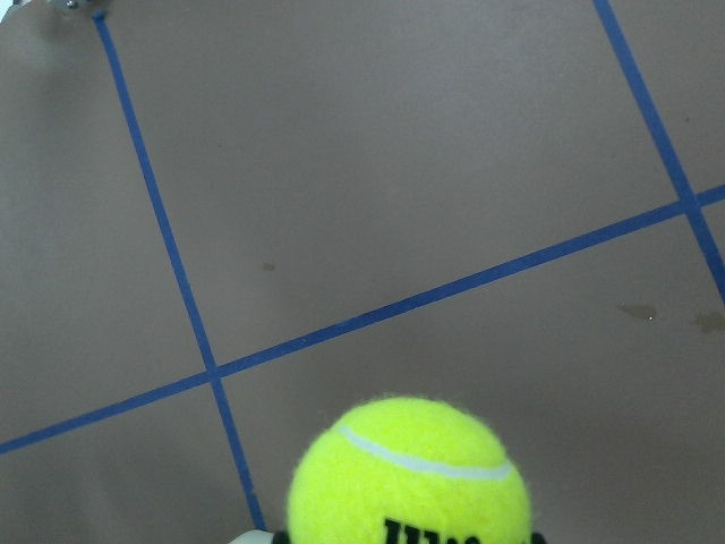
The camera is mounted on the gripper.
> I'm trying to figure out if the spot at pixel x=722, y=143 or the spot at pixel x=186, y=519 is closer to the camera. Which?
the spot at pixel x=722, y=143
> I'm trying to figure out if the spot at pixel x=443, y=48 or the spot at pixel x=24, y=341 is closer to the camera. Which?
the spot at pixel x=443, y=48
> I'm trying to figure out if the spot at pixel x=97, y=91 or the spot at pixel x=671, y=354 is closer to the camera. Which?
the spot at pixel x=671, y=354
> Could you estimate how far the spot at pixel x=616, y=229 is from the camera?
37.9 centimetres
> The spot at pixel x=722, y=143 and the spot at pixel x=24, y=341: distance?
61.4 centimetres
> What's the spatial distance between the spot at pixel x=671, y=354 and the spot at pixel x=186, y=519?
41.0 centimetres
